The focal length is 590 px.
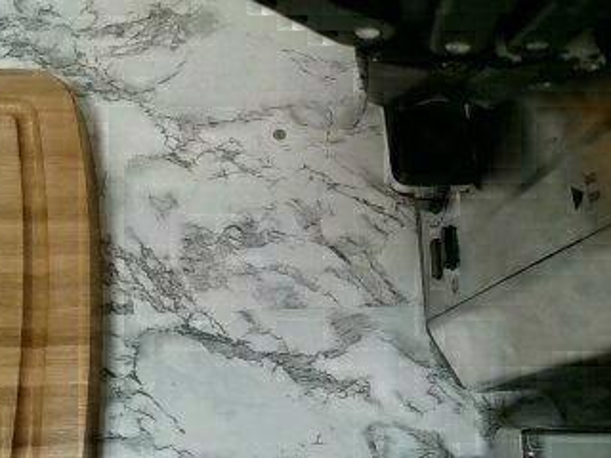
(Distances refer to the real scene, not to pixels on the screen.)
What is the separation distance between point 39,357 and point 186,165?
10.3 cm

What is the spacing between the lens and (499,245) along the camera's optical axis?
0.172 metres

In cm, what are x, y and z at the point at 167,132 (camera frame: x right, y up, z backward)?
(-6.6, 4.6, -28.2)

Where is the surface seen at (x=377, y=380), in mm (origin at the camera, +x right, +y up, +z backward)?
(31, -66, -254)

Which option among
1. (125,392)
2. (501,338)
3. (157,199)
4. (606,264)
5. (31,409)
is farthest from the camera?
(157,199)

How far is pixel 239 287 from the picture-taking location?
26.3 cm

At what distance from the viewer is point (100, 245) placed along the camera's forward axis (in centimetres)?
25.8

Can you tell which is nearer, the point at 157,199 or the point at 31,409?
the point at 31,409

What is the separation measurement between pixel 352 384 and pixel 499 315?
9.4cm

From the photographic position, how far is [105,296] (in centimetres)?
25.6

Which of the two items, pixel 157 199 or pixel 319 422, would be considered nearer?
pixel 319 422

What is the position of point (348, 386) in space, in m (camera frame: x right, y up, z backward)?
(0.018, -0.067, -0.253)

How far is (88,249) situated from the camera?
0.244 metres

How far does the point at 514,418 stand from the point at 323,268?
0.346 feet

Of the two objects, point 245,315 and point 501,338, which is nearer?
point 501,338

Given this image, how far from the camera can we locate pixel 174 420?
0.796 ft

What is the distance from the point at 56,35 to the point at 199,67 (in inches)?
2.81

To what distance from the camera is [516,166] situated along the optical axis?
16.1 cm

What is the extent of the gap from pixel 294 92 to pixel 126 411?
0.165 metres

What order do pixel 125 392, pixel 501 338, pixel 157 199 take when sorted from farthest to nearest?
pixel 157 199 > pixel 125 392 > pixel 501 338

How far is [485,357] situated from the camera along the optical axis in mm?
198

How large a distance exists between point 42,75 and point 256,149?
0.325 ft

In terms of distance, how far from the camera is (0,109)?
0.259 meters
